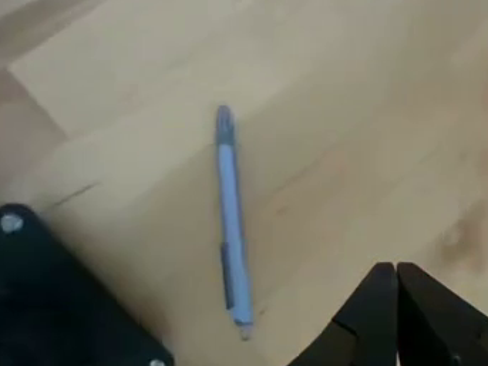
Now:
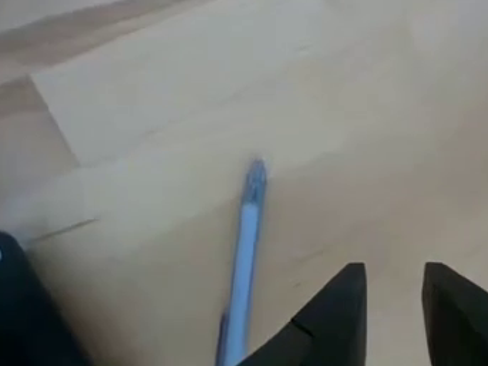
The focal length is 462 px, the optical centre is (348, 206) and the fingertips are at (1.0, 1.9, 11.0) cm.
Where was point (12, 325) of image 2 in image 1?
[46, 279]
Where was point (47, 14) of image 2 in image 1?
[5, 11]
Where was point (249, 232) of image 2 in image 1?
[229, 169]
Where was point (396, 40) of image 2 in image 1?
out of view
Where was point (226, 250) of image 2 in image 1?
[212, 190]
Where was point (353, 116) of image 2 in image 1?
[299, 52]
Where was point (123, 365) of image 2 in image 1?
[150, 303]
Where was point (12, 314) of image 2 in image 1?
[44, 269]
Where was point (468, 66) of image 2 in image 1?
out of view
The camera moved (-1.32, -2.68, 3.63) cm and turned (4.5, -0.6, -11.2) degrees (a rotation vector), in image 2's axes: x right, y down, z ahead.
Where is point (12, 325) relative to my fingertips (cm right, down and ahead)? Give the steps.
In image 1: (46, 279)
Lens distortion: small
With the camera's turn undone = (46, 279) rotated by (-4.5, 0.6, 11.2) degrees = (38, 256)
Parallax in y = 256 − 325 = -69 px
Pixels from centre = 256 − 206 = 50 px
Depth = (focal length × move down − pixels from centre × move ahead) ÷ parallax = (462 × (-2.68) − 50 × 3.63) ÷ (-69) = (-1238.16 − 181.5) ÷ (-69) = -1419.66 ÷ (-69) = 20.6 cm
Right of the camera ≈ -15.2 cm
Down from the camera ≈ 5.4 cm
From the fingertips = (right, down, depth) − fingertips = (-15.2, 5.4, 20.6) − (1.0, 1.9, 11.0) = (-16.2, 3.5, 9.6) cm
Would closing now pinch that exact spot? no
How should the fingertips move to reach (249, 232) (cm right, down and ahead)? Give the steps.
In image 1: (229, 169)
Lens distortion: small
With the camera's turn undone = (229, 169) rotated by (-4.5, 0.6, 11.2) degrees = (241, 183)
Parallax in y = 183 − 232 = -49 px
Pixels from centre = 183 − 206 = -23 px
Depth = (focal length × move down − pixels from centre × move ahead) ÷ parallax = (462 × (-2.68) − (-23) × 3.63) ÷ (-49) = (-1238.16 − (-83.49)) ÷ (-49) = -1154.67 ÷ (-49) = 23.6 cm
Right of the camera = (x − centre x) × depth ÷ focal length = (249 − 348) × 23.6 ÷ 462 = -5.1 cm
Down from the camera = (y − centre y) × depth ÷ focal length = (232 − 206) × 23.6 ÷ 462 = 1.3 cm
From the fingertips = (right, down, depth) − fingertips = (-5.1, 1.3, 23.6) − (1.0, 1.9, 11.0) = (-6.1, -0.6, 12.6) cm
Would closing now pinch that exact spot? no
